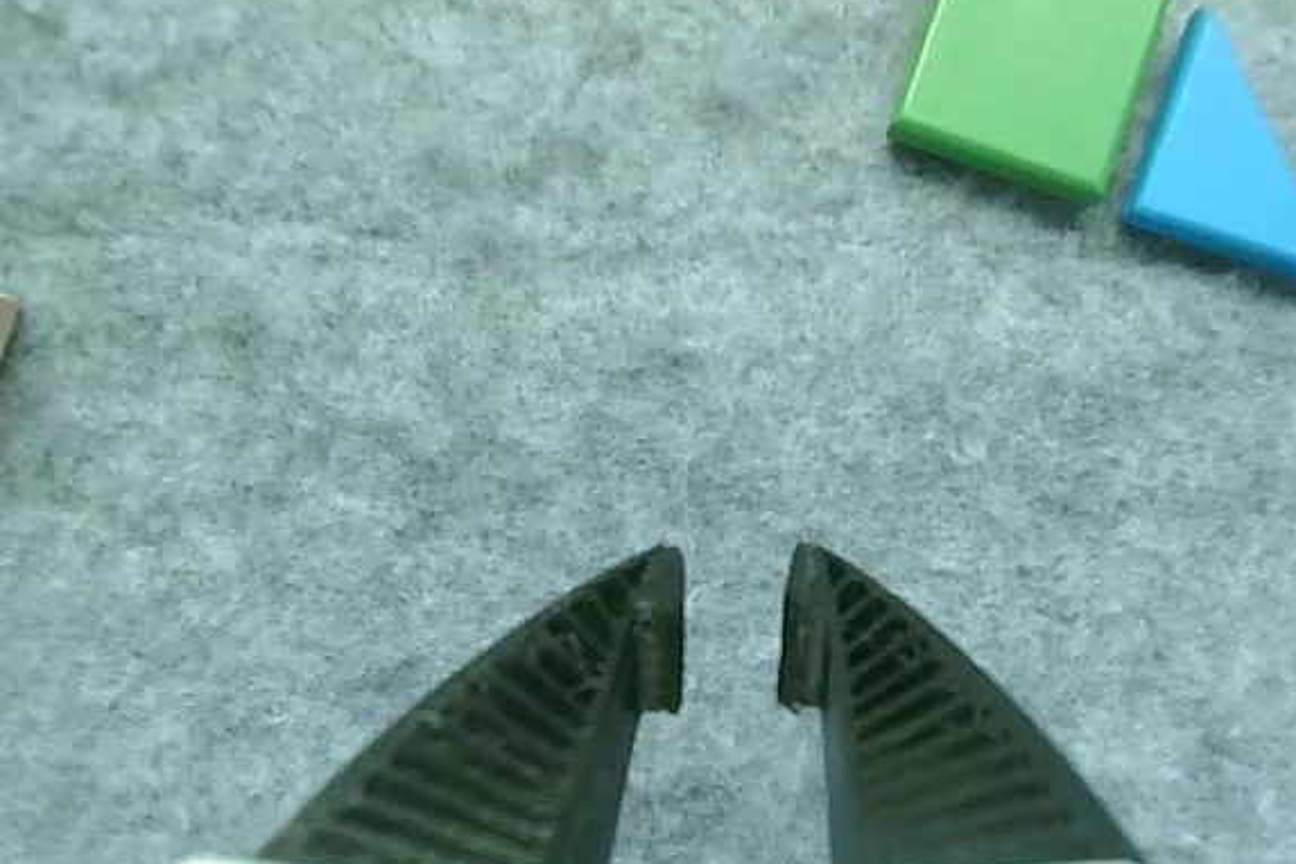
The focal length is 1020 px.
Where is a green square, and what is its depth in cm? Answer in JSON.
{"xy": [1023, 84], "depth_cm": 16.1}
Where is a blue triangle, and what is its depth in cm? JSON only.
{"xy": [1217, 191], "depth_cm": 16.3}
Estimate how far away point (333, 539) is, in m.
0.165
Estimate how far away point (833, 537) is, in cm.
16.3
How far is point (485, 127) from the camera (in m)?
0.170
